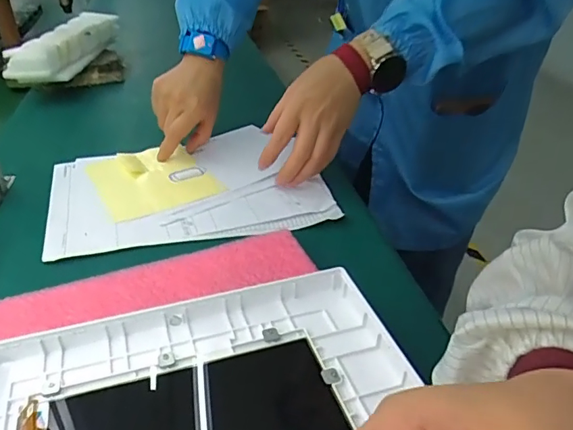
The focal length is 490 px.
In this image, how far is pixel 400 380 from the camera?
0.983 ft

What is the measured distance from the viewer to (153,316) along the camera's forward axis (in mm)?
326

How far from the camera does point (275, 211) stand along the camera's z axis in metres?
0.50

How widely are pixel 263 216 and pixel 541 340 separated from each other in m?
0.30

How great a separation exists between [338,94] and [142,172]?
0.819ft

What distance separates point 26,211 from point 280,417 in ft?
2.40

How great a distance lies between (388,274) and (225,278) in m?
0.14

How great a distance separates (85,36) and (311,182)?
21.64 inches

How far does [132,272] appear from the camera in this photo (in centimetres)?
39.3

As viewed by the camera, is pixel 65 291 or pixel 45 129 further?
pixel 45 129

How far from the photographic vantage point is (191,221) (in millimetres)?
490

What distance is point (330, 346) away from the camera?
32.2cm

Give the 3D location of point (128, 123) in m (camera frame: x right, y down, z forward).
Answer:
(-0.239, -0.138, 0.715)

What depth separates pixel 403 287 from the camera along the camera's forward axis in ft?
1.35

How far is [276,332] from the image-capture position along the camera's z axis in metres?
0.33

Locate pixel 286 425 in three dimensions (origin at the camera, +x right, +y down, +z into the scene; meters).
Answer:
(-0.003, 0.445, 1.040)

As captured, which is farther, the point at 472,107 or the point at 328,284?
the point at 472,107

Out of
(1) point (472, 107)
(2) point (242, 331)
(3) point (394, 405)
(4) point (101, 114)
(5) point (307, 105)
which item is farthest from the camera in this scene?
(4) point (101, 114)

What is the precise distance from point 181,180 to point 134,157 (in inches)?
3.17

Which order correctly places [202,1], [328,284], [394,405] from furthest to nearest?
[202,1]
[328,284]
[394,405]

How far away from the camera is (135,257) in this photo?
1.492ft

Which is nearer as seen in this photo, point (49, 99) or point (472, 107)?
point (472, 107)

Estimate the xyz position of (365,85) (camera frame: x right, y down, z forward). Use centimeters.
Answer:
(8.7, -14.4, 54.7)
